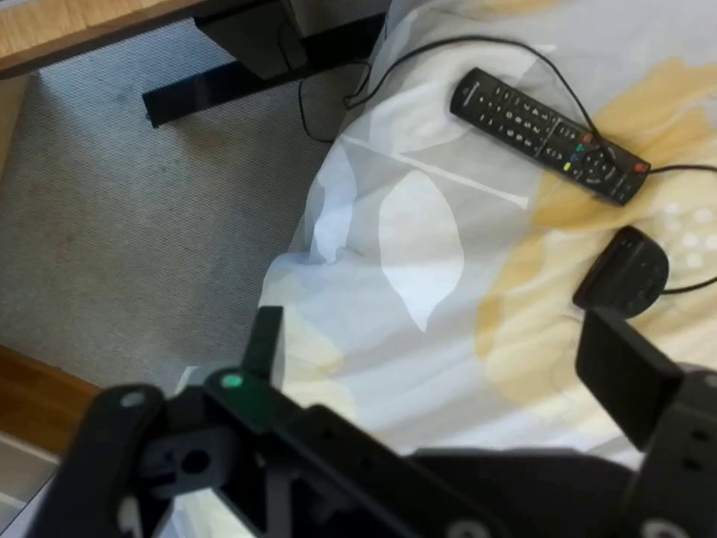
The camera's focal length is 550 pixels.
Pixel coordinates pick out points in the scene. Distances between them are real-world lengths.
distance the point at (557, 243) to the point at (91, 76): 107.8 cm
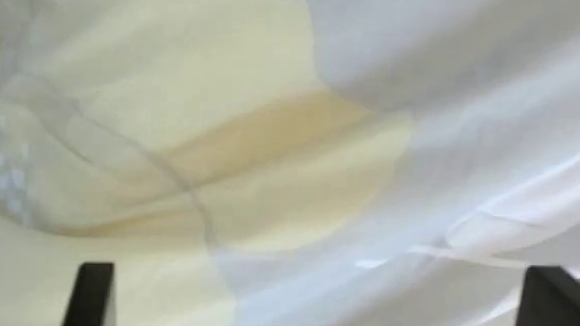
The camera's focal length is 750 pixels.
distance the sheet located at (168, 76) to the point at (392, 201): 12.6 cm
